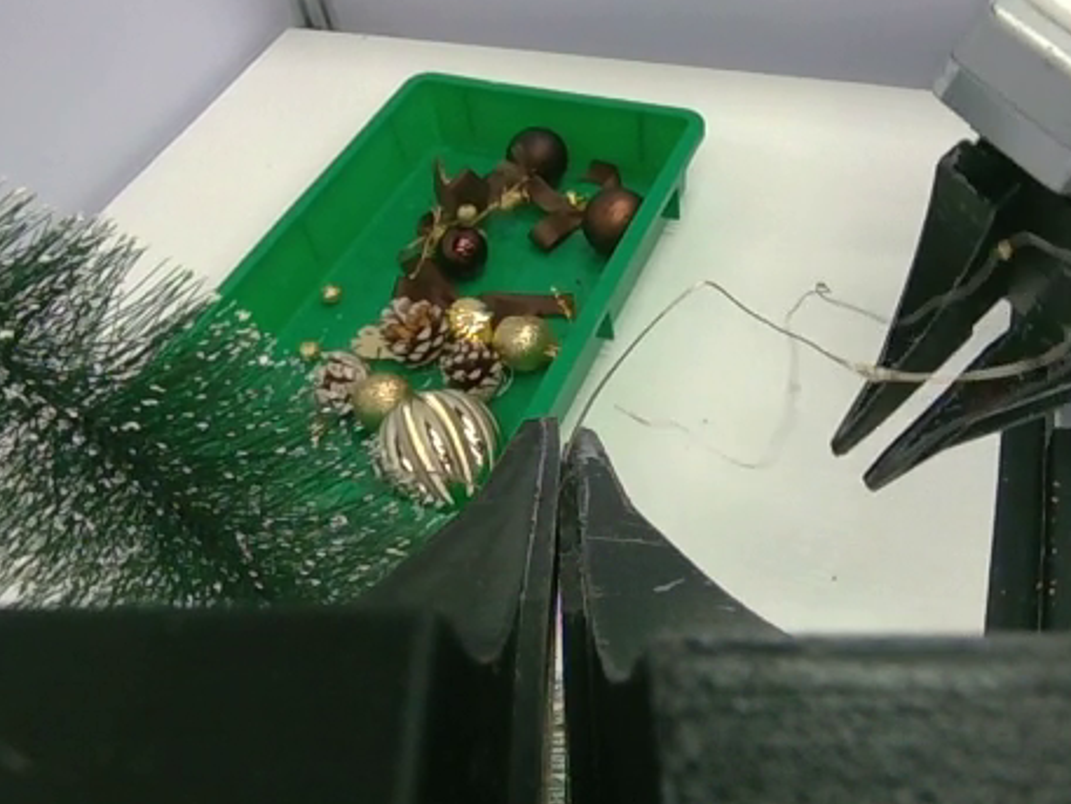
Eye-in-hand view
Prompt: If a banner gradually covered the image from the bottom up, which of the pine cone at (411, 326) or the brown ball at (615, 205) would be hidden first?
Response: the pine cone

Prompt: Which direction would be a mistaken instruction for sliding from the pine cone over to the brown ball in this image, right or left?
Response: left

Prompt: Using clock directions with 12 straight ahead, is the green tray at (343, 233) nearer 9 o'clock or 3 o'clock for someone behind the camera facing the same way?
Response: 9 o'clock

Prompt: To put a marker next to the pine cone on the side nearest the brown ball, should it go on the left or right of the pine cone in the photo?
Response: right

